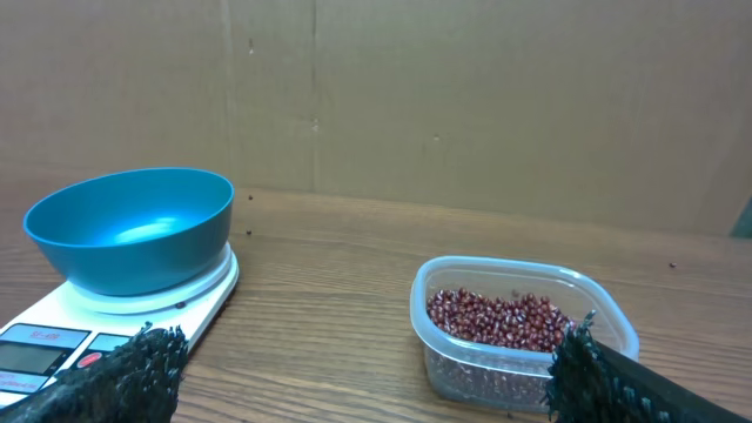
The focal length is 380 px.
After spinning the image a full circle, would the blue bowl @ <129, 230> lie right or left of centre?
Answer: Left.
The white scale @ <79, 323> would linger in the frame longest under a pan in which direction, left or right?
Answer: Left.
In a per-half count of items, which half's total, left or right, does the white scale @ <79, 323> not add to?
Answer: Right.
